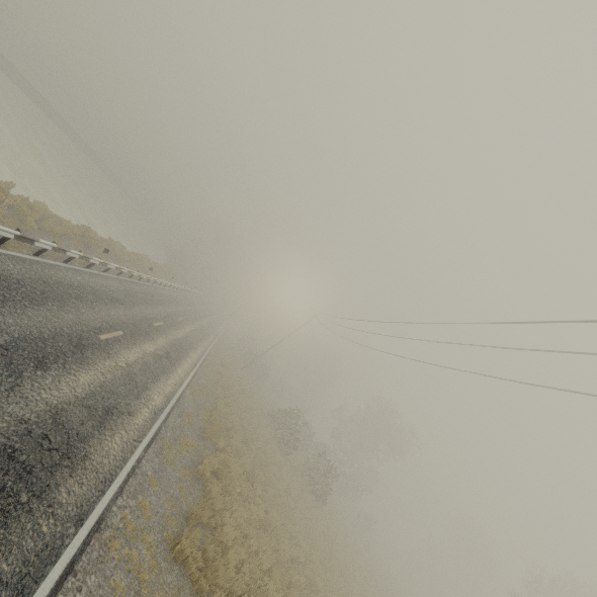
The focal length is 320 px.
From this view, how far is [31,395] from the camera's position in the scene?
6.97 metres

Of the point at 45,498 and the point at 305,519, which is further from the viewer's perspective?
the point at 305,519

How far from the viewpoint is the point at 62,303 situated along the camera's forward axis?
11.0 meters

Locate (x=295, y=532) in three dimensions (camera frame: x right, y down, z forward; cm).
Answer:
(-12, 1246, 1695)

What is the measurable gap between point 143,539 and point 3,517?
3.36 meters

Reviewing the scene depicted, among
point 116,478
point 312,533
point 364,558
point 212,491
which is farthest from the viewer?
point 364,558

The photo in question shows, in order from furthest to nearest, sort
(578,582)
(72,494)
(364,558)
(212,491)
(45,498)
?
(578,582) > (364,558) > (212,491) > (72,494) > (45,498)

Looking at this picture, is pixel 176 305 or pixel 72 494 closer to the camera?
pixel 72 494

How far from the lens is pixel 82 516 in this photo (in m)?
6.14

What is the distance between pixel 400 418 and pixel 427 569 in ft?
104

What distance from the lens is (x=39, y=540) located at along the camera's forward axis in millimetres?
5133

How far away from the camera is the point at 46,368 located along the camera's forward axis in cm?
794

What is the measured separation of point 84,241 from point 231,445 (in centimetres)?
1404

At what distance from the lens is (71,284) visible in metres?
12.7

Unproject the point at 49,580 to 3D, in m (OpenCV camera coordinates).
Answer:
(-3.77, 4.27, 4.88)

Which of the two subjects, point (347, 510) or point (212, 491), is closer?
point (212, 491)

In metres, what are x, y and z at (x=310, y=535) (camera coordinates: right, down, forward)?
(0.69, 13.80, 18.51)

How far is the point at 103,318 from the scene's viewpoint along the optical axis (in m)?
13.1
